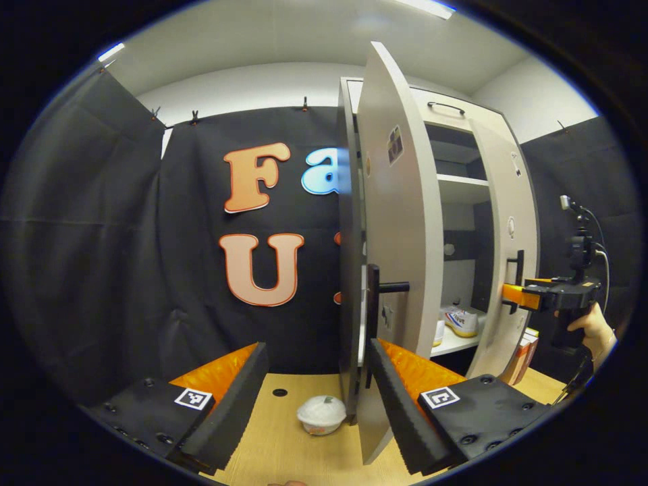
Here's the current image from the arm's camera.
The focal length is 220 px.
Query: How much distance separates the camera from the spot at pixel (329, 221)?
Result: approx. 77.3 centimeters
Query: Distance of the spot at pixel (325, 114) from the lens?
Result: approx. 78.5 centimeters
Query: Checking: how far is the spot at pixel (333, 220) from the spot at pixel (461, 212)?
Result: approx. 47.6 centimeters
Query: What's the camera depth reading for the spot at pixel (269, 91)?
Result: approx. 85.5 centimeters
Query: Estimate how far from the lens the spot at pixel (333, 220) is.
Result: approx. 77.3 centimeters
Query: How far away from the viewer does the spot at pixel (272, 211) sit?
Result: approx. 76.2 centimeters
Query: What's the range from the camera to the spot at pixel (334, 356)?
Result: approx. 79.6 centimeters
